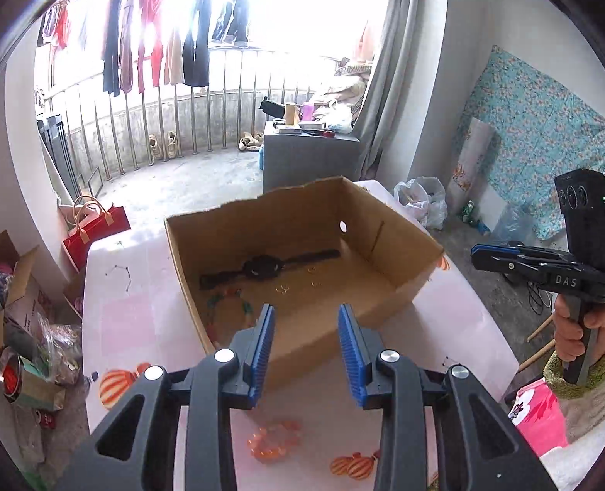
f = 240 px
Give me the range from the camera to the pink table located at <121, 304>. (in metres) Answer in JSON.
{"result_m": 0.281}

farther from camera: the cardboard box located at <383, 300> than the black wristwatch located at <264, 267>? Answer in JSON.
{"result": false}

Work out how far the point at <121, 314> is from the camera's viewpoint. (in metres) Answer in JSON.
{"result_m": 0.267}

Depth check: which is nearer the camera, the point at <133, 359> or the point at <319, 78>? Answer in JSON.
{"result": "point at <133, 359>"}

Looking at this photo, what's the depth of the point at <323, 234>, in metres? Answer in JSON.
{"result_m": 0.443}

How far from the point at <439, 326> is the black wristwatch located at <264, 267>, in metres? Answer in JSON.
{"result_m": 0.295}

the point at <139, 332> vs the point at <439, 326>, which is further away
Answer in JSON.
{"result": "point at <439, 326>"}

